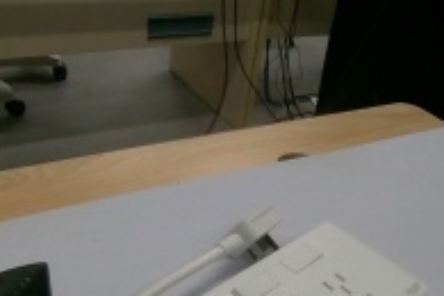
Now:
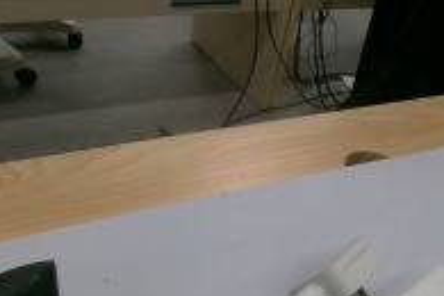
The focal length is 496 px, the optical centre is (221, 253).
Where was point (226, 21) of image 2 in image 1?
[200, 51]
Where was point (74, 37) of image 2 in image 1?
[58, 70]
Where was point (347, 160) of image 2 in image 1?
[279, 159]
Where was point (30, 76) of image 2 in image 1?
[19, 107]
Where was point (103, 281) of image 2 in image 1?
[92, 240]
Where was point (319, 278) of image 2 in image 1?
[237, 229]
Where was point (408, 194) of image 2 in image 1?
[319, 180]
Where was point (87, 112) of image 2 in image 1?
[74, 138]
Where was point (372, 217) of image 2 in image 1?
[289, 196]
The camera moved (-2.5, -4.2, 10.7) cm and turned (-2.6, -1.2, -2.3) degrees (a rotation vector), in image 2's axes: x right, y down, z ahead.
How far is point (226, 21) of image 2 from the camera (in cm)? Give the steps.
Match in image 1: (200, 51)
Lens distortion: small
Corrected for the turn = (200, 51) rotated by (2.6, 1.2, 2.3) degrees = (219, 24)
Disparity in x = 219 - 226 = -7 px, too small to triangulate
Depth ~ 175.4 cm
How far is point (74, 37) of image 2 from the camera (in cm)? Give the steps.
Match in image 1: (58, 70)
Lens distortion: small
Corrected for the turn = (58, 70) rotated by (2.6, 1.2, 2.3) degrees = (75, 39)
Disparity in y = 39 - 37 = 2 px, too small to triangulate
Depth ~ 182.5 cm
